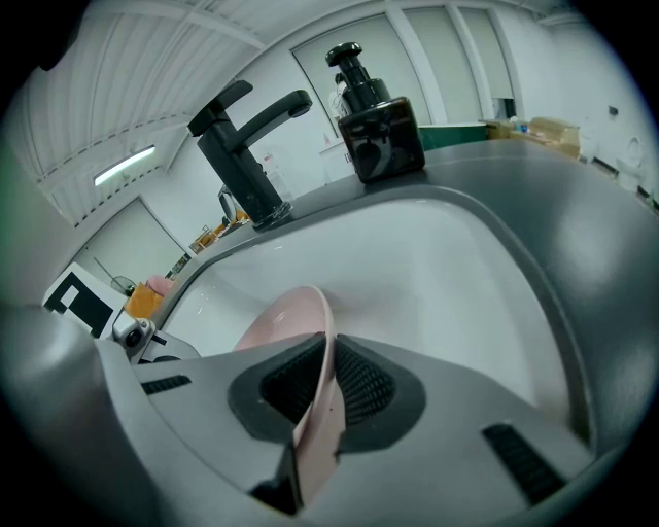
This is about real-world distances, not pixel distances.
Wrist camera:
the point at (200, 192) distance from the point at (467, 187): 4.55 m
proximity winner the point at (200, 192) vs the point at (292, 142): the point at (292, 142)
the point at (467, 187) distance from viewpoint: 0.08 m
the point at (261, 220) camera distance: 0.21 m
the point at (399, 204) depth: 0.13 m
